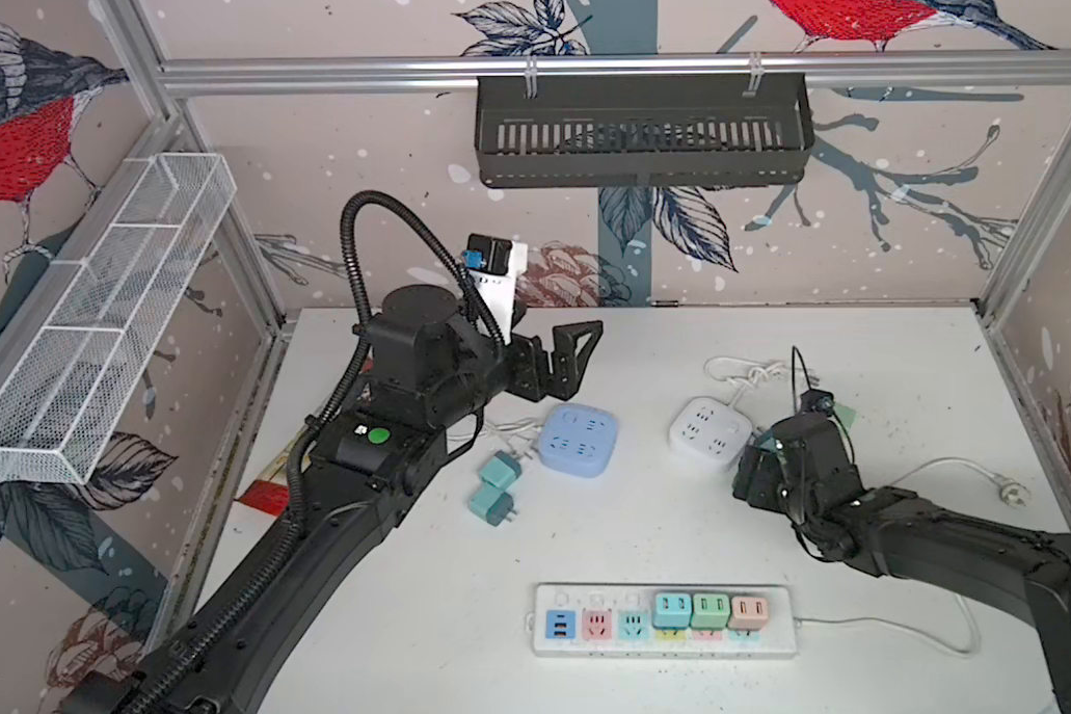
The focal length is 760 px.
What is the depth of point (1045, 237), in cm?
113.1
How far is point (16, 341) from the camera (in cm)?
71.3
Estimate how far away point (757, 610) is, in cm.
83.4
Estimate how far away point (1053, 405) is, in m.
1.11
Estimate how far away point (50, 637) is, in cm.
79.0
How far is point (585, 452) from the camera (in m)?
1.02
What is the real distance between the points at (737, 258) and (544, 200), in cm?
32.5
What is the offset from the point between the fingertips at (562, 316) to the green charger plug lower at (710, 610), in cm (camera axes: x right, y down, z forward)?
16.0, 31.8, 8.0
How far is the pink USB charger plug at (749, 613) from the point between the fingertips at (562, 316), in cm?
38.9
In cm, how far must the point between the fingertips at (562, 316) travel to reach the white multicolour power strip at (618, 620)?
36.9
